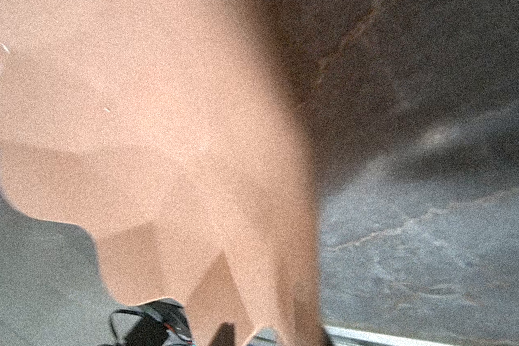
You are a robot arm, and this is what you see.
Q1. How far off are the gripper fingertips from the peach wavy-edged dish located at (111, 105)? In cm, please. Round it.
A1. 15

